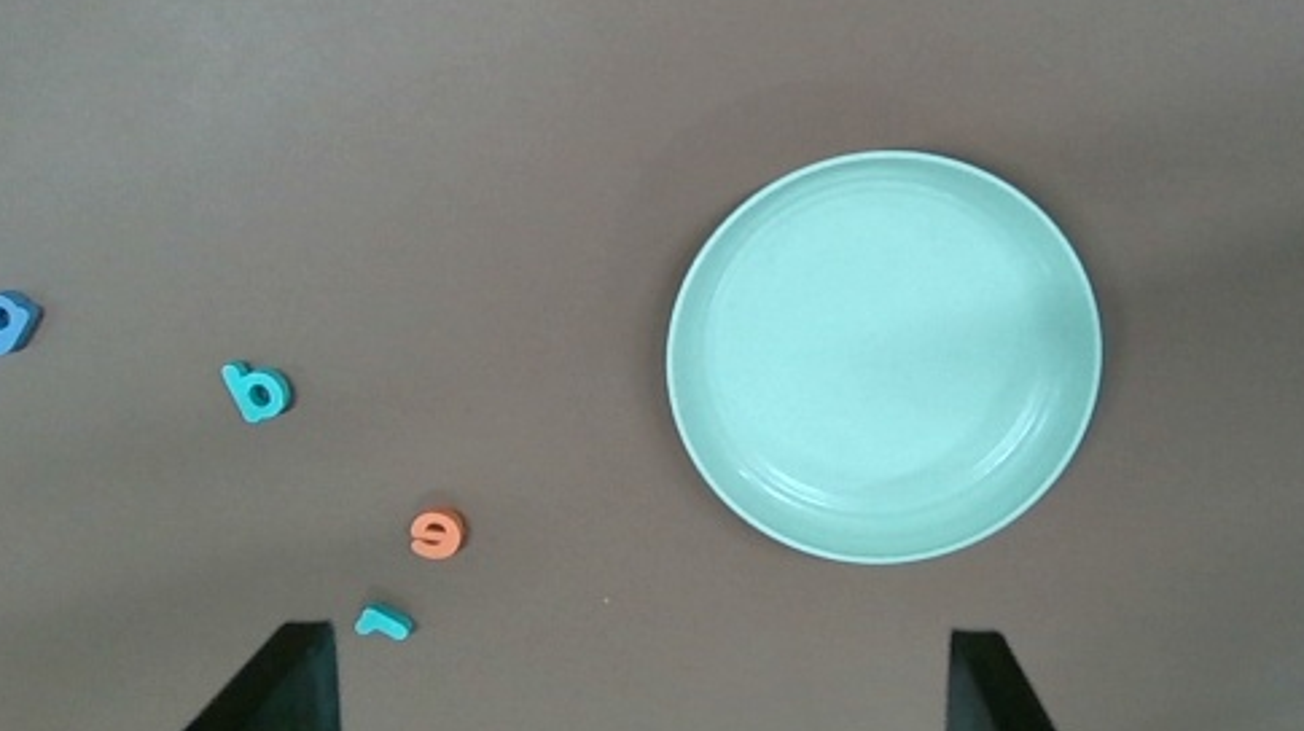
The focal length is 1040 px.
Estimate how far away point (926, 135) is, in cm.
47.7
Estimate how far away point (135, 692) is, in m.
0.559
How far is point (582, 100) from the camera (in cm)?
47.8
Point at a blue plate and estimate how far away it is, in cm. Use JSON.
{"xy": [885, 348], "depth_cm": 49.8}
